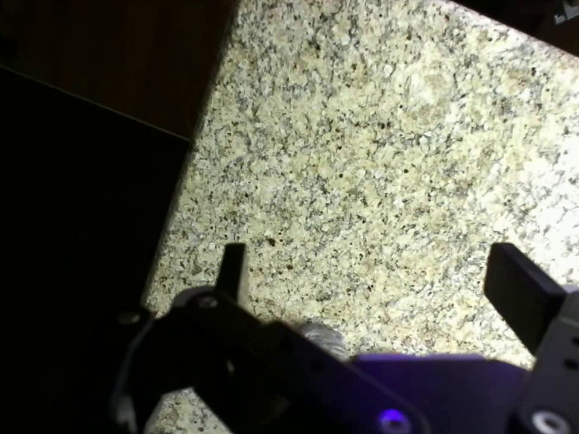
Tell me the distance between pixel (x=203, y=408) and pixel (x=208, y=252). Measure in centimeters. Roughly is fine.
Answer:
About 18 cm.
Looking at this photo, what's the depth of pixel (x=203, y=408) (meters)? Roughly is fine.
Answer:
About 0.51 m.
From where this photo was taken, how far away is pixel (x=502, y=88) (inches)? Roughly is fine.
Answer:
About 19 in.
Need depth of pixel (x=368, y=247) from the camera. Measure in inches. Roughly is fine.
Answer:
About 22 in.
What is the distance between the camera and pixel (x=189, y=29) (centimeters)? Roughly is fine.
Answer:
About 129 cm.
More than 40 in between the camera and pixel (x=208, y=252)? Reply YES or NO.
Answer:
NO.
